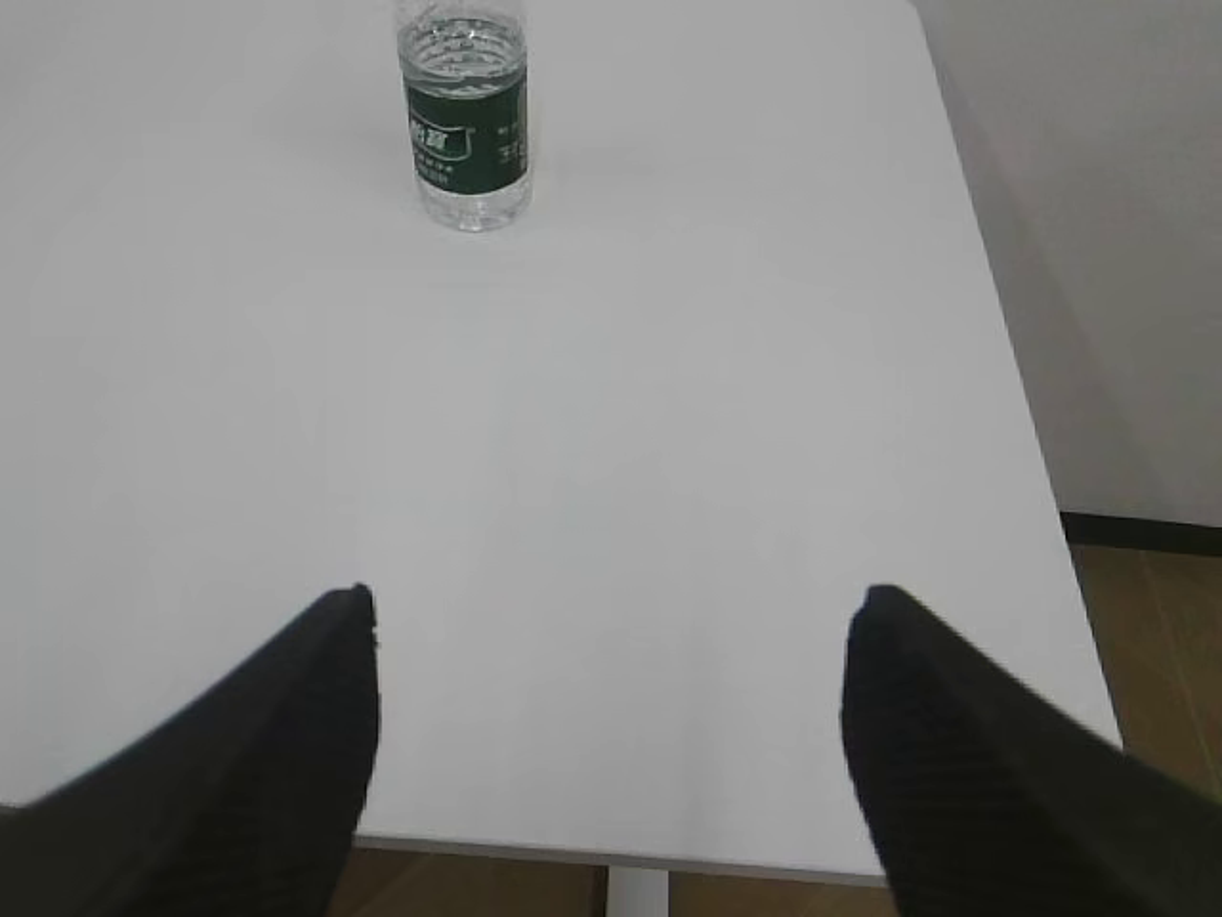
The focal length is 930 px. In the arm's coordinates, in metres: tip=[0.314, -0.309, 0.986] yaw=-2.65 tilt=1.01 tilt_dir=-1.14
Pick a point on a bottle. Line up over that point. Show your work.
Bottle: at (463, 119)
Going straight down, the gripper lands at: (533, 875)
Error right in the image ≈ -0.042 m
Error up in the image ≈ 0.309 m
Image right, in the arm's axes = (cos(yaw), sin(yaw)) = (cos(-2.65), sin(-2.65)) = (-0.882, -0.472)
Image up, in the arm's axes = (-sin(yaw), cos(yaw)) = (0.472, -0.882)
Move = error right * image right + error up * image up = -0.042 * (-0.882, -0.472) + 0.309 * (0.472, -0.882) = (0.183, -0.253) m
New position = tip + move = (0.314, -0.309) + (0.183, -0.253) = (0.497, -0.562) m
Length of the move = sqrt(0.183^2 + (-0.253)^2) = 0.312 m
Lined up already (within 0.02 m)? 0.312 >= 0.02, so no
